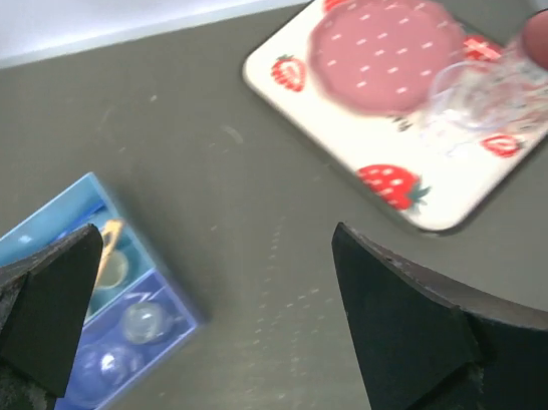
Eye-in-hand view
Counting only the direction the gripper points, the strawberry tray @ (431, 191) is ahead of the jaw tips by 20.8 centimetres.
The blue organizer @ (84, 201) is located 39.9 centimetres from the end effector's fingertips.
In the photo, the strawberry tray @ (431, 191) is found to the right of the gripper.
